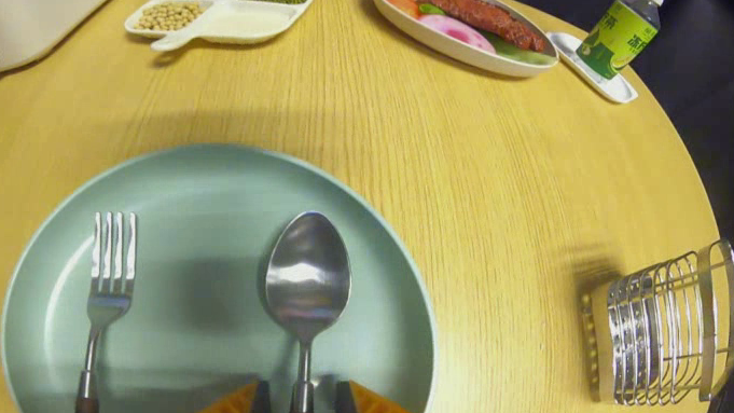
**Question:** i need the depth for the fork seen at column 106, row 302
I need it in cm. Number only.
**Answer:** 12.9

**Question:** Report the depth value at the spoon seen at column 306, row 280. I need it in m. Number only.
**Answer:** 0.153

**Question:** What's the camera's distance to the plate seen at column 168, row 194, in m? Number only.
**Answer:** 0.164

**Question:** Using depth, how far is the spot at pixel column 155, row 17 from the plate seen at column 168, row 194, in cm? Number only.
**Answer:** 23.0

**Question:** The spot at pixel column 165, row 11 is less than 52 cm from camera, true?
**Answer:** yes

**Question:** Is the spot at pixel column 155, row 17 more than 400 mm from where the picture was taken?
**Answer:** no

